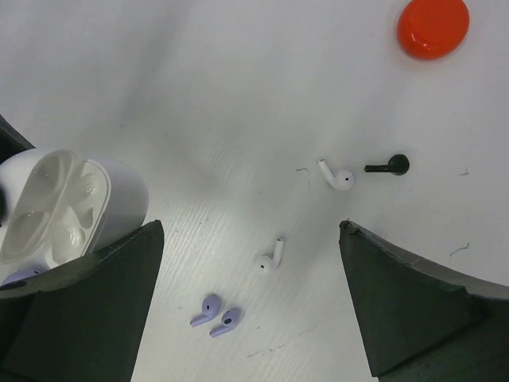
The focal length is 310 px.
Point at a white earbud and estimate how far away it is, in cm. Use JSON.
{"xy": [343, 181], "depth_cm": 24.0}
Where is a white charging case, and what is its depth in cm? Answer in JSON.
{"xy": [71, 204], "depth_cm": 10.9}
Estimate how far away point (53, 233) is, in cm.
10.9
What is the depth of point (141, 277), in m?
0.120
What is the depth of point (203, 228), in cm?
26.7
